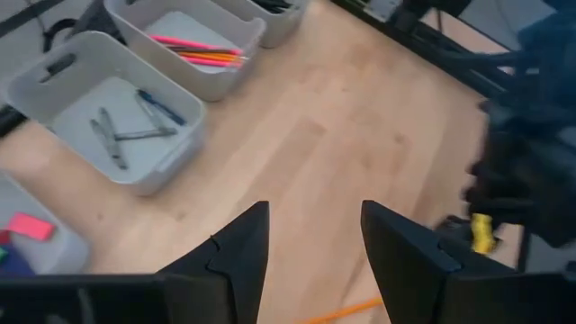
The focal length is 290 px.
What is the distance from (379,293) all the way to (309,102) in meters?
0.317

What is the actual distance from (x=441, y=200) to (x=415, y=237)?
18.30 inches

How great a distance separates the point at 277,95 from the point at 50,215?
1.136 ft

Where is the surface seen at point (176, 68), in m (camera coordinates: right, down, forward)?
(-0.162, -0.137, 0.415)

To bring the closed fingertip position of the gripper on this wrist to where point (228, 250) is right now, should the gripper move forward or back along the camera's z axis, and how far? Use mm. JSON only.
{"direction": "back", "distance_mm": 42}

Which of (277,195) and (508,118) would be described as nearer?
(508,118)

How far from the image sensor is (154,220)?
377mm

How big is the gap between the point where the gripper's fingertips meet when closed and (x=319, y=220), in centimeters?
32.3

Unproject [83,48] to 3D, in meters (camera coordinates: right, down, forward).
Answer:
(-0.271, -0.153, 0.377)

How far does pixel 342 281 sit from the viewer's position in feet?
1.305

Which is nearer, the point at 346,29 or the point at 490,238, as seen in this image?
the point at 490,238

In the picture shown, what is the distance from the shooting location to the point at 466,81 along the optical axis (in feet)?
1.975

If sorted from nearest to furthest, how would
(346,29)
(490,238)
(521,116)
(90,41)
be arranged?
(521,116), (490,238), (90,41), (346,29)

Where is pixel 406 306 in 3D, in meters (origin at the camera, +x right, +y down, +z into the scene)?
(0.030, 0.037, 0.075)

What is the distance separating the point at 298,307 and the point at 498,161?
0.288 meters

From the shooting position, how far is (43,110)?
37.5 centimetres

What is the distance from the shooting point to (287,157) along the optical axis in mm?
453

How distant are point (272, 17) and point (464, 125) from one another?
0.411 meters

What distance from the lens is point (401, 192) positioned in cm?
47.2

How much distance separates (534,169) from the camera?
0.258 m

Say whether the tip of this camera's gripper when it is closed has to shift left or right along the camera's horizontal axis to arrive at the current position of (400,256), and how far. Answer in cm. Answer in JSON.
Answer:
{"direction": "right", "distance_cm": 1.9}

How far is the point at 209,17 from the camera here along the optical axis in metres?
0.496

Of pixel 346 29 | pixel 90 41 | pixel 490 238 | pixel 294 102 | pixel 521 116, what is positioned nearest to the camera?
pixel 521 116

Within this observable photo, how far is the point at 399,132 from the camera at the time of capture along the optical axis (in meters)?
0.518

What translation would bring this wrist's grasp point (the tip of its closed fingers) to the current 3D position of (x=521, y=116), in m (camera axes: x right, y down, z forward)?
(0.206, -0.064, 0.159)

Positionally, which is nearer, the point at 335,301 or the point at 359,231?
the point at 335,301

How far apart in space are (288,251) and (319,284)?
0.060 metres
